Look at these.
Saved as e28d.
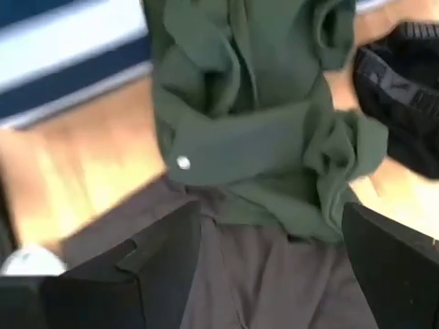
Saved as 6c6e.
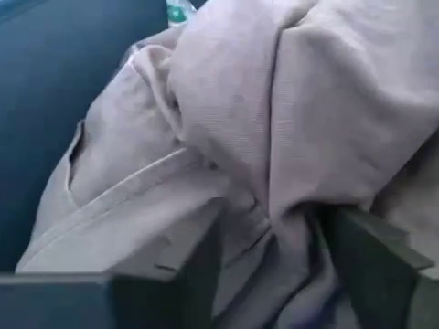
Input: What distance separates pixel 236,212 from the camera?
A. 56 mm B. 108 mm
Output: B. 108 mm
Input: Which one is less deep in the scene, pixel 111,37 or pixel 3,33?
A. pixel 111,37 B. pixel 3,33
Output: B. pixel 3,33
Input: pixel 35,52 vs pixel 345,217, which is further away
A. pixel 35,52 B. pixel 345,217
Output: A. pixel 35,52
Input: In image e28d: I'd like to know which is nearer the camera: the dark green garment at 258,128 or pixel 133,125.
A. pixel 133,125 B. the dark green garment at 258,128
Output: B. the dark green garment at 258,128
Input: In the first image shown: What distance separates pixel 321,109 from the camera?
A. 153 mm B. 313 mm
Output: B. 313 mm
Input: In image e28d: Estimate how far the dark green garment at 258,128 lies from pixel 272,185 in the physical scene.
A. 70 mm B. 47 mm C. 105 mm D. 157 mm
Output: A. 70 mm
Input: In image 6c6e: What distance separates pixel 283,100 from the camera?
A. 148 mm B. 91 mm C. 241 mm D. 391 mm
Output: B. 91 mm
